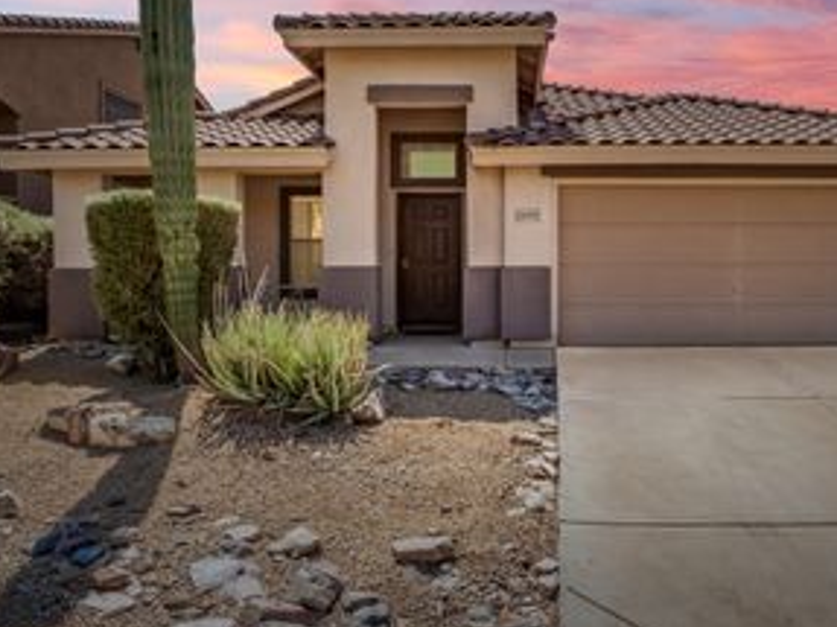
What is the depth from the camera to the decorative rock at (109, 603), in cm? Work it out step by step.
Edges: (80, 602), (137, 603)
Real span across the line of sight ≈ 28.7 cm
Span in the image = √((137 − 80)² + (603 − 602)²) = 57 px
Focal length ≈ 840 px
Depth = focal length × real span / span in the image = 840 × 28.7 / 57 = 422.9 cm
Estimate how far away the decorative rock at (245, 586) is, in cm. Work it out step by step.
Edges: (219, 593), (262, 582)
Real span across the line of sight ≈ 23.1 cm
Span in the image = √((262 − 219)² + (593 − 582)²) = 44 px
Depth = focal length × real span / span in the image = 840 × 23.1 / 44 = 441.0 cm
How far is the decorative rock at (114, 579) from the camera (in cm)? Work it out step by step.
Edges: (90, 578), (133, 578)
Real span across the line of sight ≈ 22.3 cm
Span in the image = 133 − 90 = 43 px
Depth = focal length × real span / span in the image = 840 × 22.3 / 43 = 435.6 cm
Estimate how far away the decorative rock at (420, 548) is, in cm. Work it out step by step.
Edges: (391, 552), (456, 549)
Real span across the line of sight ≈ 36.8 cm
Span in the image = √((456 − 391)² + (552 − 549)²) = 65 px
Depth = focal length × real span / span in the image = 840 × 36.8 / 65 = 475.6 cm
